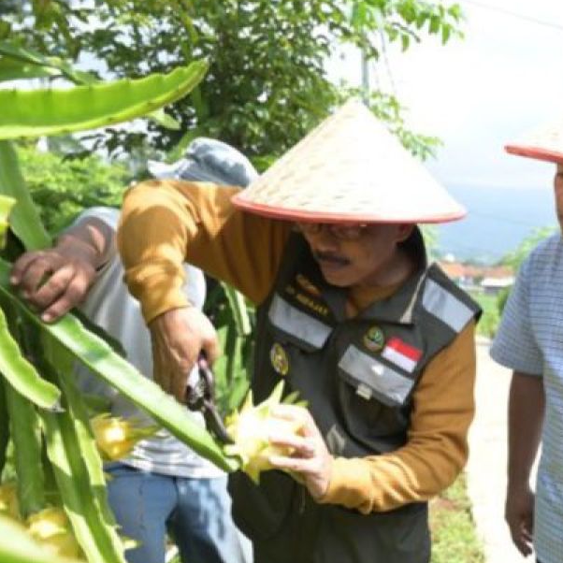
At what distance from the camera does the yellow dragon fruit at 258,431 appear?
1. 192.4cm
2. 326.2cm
1
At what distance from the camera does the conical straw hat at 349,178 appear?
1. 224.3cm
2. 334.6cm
1
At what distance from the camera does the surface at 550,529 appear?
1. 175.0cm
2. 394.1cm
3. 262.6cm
3
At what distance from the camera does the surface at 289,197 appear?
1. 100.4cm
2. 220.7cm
2
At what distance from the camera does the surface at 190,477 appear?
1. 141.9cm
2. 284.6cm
2
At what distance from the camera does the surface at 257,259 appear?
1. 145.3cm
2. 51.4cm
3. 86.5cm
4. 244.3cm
4
